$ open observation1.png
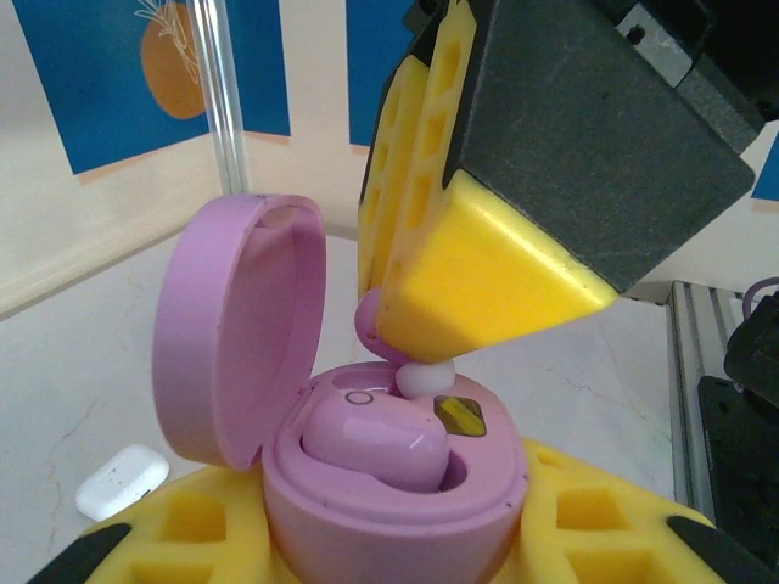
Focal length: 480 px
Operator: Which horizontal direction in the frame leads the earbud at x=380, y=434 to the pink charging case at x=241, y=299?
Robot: left
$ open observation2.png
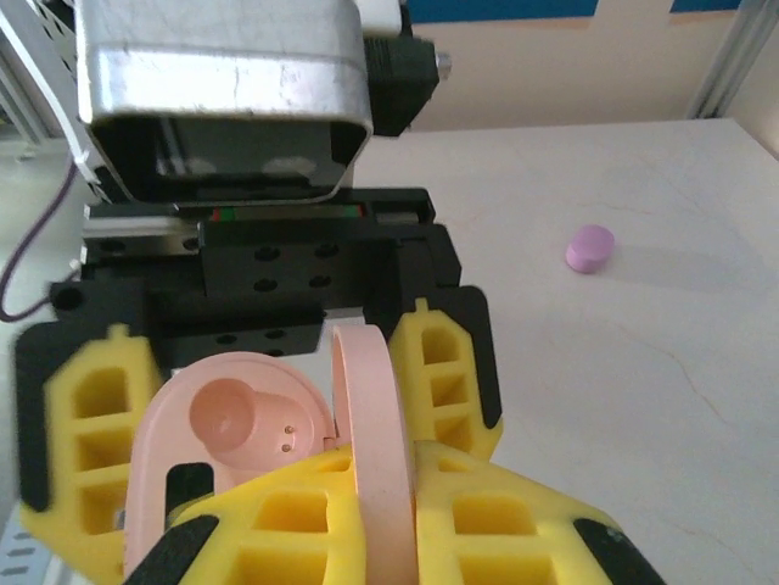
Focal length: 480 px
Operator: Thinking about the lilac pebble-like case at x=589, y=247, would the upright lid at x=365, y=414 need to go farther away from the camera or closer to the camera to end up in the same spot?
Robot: farther
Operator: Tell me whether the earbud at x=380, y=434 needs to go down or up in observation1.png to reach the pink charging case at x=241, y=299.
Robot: up
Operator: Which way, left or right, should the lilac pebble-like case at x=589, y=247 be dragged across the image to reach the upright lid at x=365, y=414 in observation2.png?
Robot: left
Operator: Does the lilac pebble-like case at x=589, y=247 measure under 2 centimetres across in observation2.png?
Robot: No.
